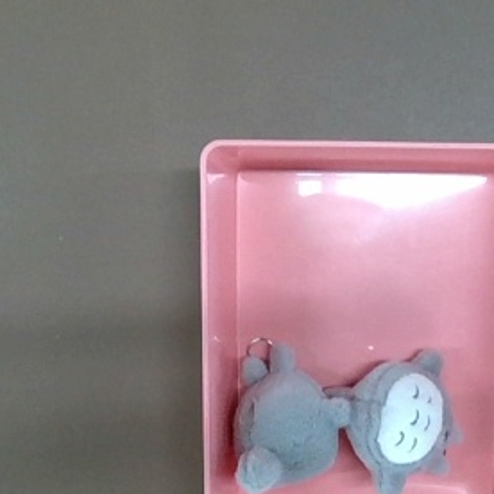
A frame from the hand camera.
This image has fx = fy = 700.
Which side is the small grey plush toy seen at (290, 423) on compared to the little grey toy seen at (401, 425) in the image, right or left? left
Find the pink bin seen at (366, 255) in the image. Is the small grey plush toy seen at (290, 423) to the right or left of it? left
Up or down in the image: which way must the small grey plush toy seen at (290, 423) move to reach the pink bin seen at (366, 255)? up
If someone slid the little grey toy seen at (401, 425) over to the pink bin seen at (366, 255), would it travel up or down in the frame? up
Would the robot find the small grey plush toy seen at (290, 423) too wide for its fingers, which open to 40 mm? Yes
